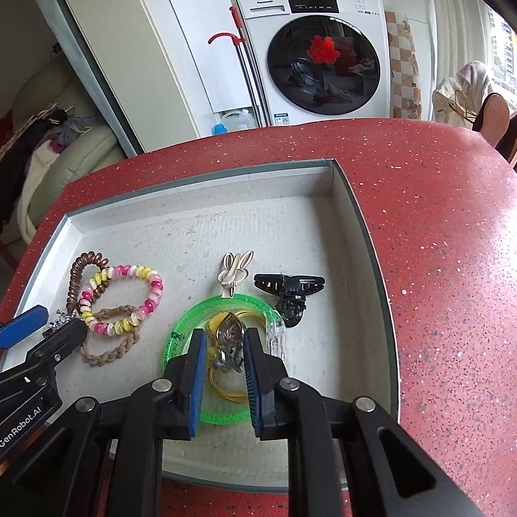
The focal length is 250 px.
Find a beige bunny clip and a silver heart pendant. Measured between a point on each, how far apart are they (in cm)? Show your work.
Beige bunny clip: pixel (233, 268), depth ≈ 17.0 cm
Silver heart pendant: pixel (227, 342), depth ≈ 13.6 cm
Offset in the image plane ≈ 4.2 cm
Depth offset = 17.0 − 13.6 = 3.4 cm
Straight-line distance = √(offset in the image plane² + depth offset²) = √(4.2² + 3.4²) = 5.4 cm
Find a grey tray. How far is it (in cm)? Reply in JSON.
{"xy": [365, 223], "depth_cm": 13.1}
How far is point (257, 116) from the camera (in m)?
0.85
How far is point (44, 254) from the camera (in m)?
0.22
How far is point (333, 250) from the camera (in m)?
0.17
